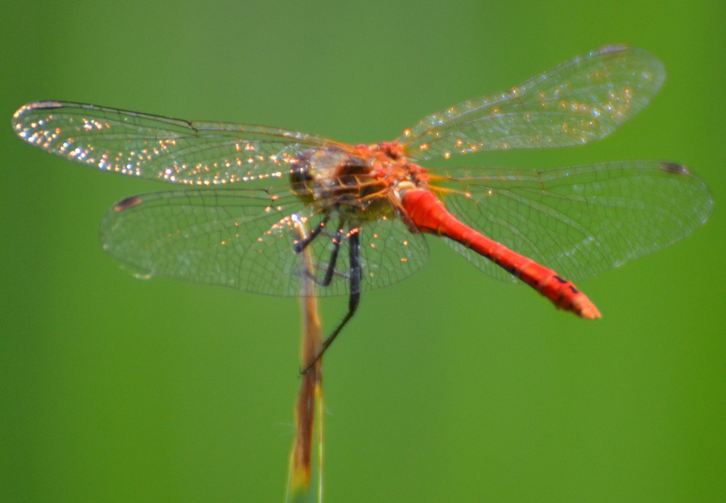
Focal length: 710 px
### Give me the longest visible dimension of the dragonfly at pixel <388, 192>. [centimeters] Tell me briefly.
Approximately 5.4 cm.

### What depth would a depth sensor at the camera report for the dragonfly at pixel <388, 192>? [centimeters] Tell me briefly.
It's 5.9 cm away.

